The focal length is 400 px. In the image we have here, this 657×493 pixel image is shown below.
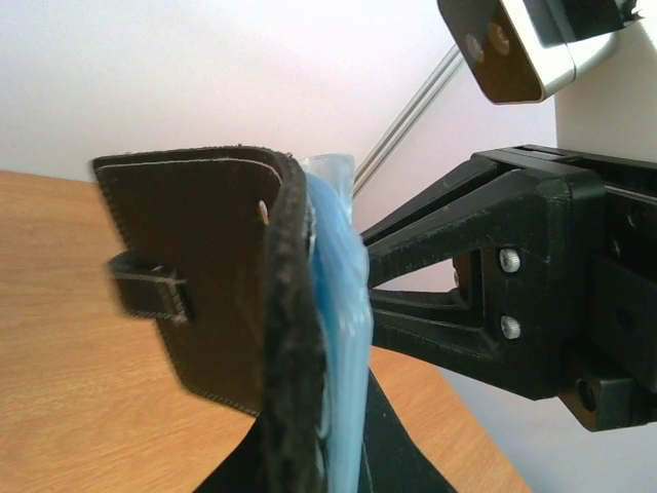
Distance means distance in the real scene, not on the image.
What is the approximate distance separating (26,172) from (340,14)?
1.629ft

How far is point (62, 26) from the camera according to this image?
43.2 cm

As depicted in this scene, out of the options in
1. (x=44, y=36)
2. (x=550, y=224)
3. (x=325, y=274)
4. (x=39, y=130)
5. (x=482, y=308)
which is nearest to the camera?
(x=325, y=274)

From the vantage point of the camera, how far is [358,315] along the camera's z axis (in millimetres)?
71

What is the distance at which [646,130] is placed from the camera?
0.105 meters

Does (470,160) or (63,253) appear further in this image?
(63,253)

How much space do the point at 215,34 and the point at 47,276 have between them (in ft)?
1.189

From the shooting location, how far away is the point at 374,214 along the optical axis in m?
0.937

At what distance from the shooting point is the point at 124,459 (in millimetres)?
343

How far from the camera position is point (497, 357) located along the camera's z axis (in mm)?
119

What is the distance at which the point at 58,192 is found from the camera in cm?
52.5

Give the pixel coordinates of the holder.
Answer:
(231, 298)

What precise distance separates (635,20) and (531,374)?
0.094 meters

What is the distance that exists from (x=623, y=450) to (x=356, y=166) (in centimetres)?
71.4

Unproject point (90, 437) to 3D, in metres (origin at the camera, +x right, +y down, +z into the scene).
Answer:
(-0.200, 0.165, 0.340)

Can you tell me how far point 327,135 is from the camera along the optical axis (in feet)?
2.618

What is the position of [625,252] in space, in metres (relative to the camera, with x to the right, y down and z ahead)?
(0.075, 0.002, 0.099)

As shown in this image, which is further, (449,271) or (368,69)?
(449,271)
